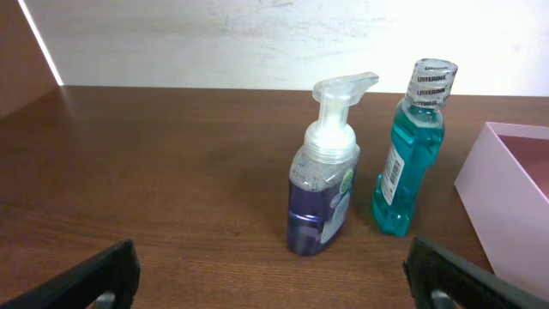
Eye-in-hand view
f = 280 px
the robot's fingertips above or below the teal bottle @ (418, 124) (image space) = Below.
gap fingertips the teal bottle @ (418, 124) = 19 centimetres.
